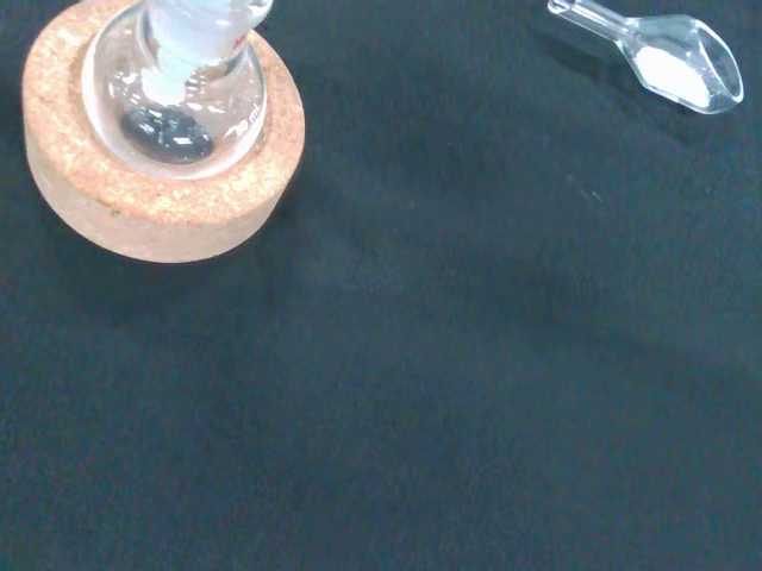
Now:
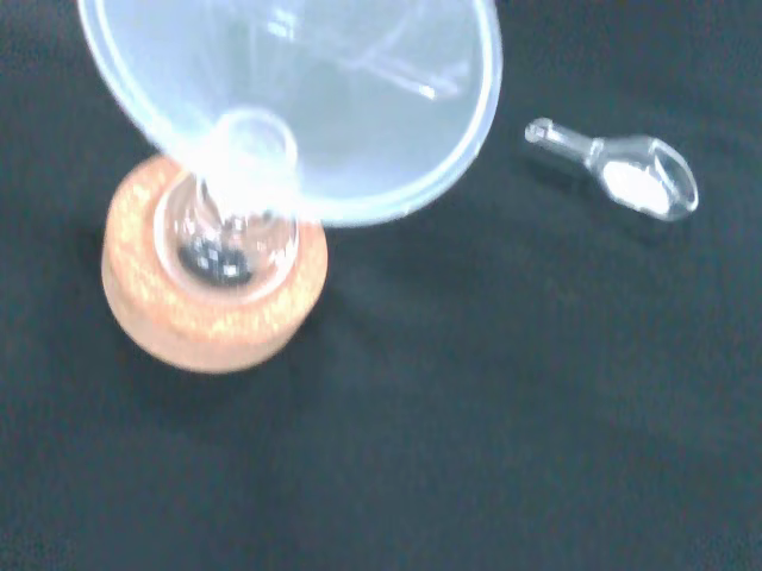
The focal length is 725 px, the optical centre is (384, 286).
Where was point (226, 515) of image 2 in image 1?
[176, 429]
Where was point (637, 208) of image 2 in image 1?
[674, 99]
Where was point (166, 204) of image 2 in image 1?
[97, 47]
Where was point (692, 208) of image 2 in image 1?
[736, 102]
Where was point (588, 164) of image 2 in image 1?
[621, 46]
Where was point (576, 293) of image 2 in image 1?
[600, 192]
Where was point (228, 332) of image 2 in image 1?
[175, 211]
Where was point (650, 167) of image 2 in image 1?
[692, 52]
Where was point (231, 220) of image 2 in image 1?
[177, 68]
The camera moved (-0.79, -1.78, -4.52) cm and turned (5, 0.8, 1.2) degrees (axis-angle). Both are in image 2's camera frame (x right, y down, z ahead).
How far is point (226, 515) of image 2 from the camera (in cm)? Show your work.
Same point in image 1: (176, 429)
Lens distortion: small
Corrected for the turn = (176, 429) rotated by (-5, -0.8, -1.2) degrees = (164, 501)
Disparity in x = 164 - 226 = -62 px
Pixels from centre = 164 - 384 = -220 px
Depth = (focal length · move right - pixels from centre · move ahead) / disparity = (725 · (-0.79) - (-220) · (-4.52)) / (-62) = (-572.75 - 994.4) / (-62) = -1567.15 / (-62) = 25.3 cm
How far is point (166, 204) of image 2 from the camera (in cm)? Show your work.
Same point in image 1: (97, 47)
Lens distortion: small
Corrected for the turn = (97, 47) rotated by (-5, -0.8, -1.2) degrees = (88, 120)
Disparity in y = 120 - 204 = -84 px
Pixels from centre = 120 - 286 = -166 px
Depth = (focal length · move down - pixels from centre · move ahead) / disparity = (725 · (-1.78) - (-166) · (-4.52)) / (-84) = (-1290.5 - 750.32) / (-84) = -2040.82 / (-84) = 24.3 cm
